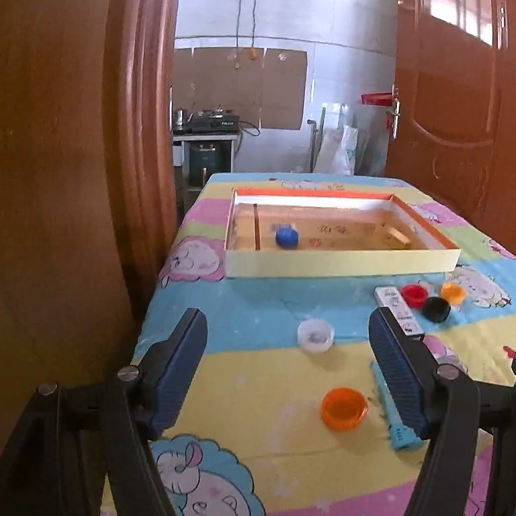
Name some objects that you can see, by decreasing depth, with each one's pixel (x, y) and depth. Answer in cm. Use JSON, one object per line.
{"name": "white plastic bag", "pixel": [336, 154], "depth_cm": 170.2}
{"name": "blue ball", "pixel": [286, 237], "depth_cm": 38.3}
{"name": "red bottle cap", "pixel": [414, 295], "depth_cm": 29.9}
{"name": "orange bottle cap", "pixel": [452, 292], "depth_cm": 29.7}
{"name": "white remote control", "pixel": [389, 297], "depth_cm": 28.7}
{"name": "black bottle cap", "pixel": [436, 309], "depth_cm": 26.7}
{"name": "orange bottle cap", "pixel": [342, 409], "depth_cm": 17.1}

